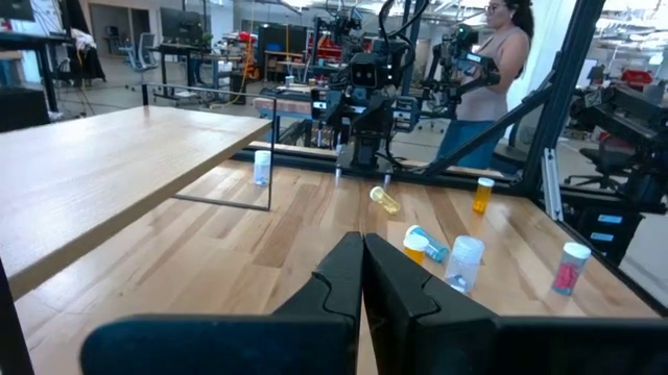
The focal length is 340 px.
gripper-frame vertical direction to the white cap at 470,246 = down
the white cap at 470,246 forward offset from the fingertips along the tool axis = 237 millimeters
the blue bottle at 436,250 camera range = 457 millimeters
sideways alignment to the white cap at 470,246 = 139 millimeters right
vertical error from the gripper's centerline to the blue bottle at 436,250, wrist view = 177 millimeters down
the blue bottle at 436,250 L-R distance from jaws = 125 millimeters right
